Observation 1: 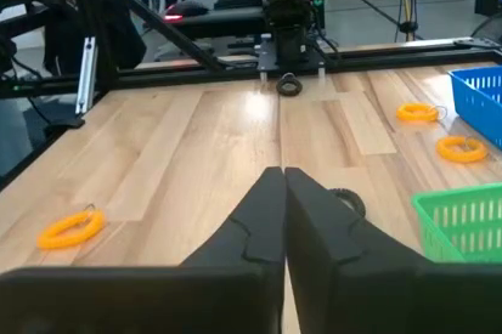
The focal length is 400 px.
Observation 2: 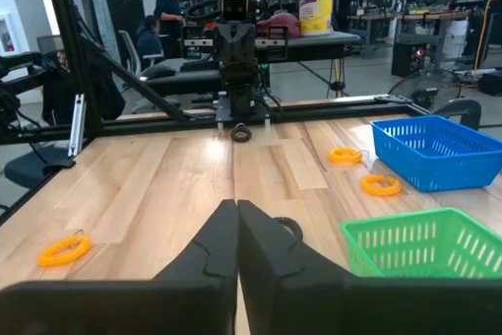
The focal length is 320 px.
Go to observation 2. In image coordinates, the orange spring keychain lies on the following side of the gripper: left.
